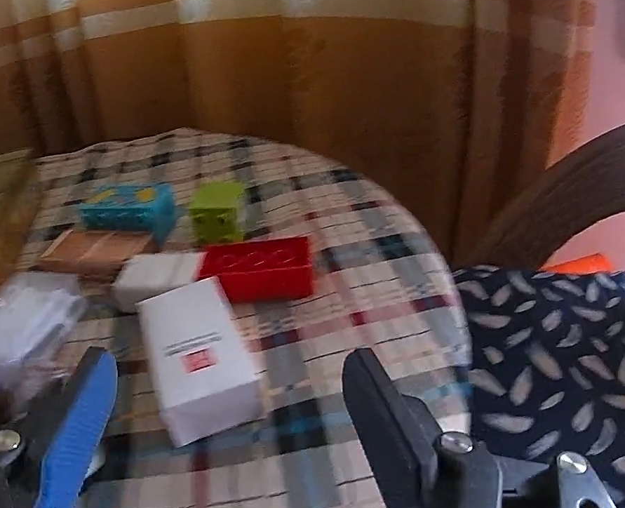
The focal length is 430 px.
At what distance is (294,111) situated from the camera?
0.50m

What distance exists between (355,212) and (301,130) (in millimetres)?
257

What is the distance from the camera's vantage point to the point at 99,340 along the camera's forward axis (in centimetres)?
19.6

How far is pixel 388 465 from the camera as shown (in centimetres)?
8.5

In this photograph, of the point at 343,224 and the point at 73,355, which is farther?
the point at 343,224

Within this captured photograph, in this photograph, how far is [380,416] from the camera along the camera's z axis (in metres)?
0.09

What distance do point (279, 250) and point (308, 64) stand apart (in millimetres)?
320

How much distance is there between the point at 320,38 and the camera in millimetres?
449

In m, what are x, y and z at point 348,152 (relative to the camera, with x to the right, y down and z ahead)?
(0.049, -0.128, 0.540)

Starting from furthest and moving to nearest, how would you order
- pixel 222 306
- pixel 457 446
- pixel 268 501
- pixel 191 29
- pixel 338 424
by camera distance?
pixel 191 29
pixel 222 306
pixel 338 424
pixel 268 501
pixel 457 446

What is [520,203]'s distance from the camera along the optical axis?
37.3 cm

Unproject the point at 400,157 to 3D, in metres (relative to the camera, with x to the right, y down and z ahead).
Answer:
(0.121, -0.128, 0.567)

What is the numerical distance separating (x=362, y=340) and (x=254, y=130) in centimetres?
43.1

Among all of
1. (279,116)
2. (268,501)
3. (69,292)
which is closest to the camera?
(268,501)

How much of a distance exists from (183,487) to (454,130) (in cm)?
44.9

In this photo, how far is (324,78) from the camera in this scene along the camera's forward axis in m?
0.47

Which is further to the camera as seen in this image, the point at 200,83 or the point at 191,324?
the point at 200,83

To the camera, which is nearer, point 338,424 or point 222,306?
point 338,424

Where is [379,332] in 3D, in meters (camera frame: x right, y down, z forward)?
(0.031, 0.035, 0.191)

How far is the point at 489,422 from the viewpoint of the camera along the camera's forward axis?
214 millimetres

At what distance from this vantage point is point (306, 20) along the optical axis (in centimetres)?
43.5

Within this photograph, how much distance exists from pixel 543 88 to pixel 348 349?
357 millimetres

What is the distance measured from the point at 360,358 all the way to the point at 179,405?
70 mm
